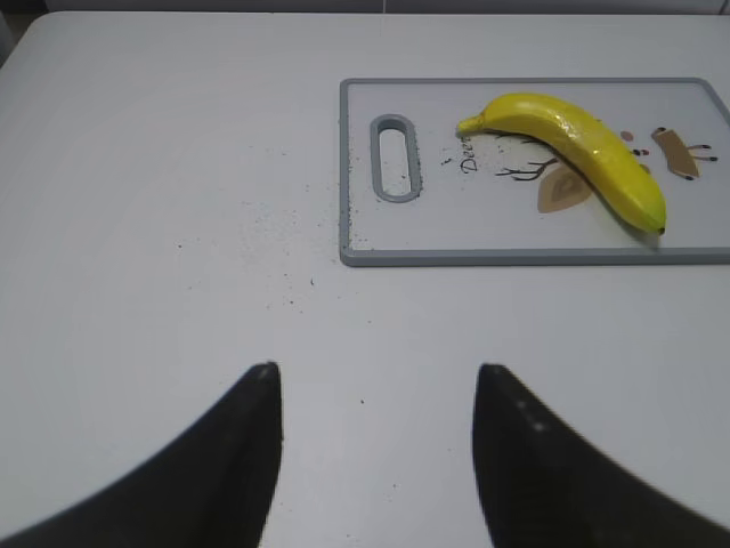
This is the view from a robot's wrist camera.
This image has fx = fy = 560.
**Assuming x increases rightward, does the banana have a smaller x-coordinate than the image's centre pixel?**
no

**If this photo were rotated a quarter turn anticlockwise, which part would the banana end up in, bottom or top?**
top

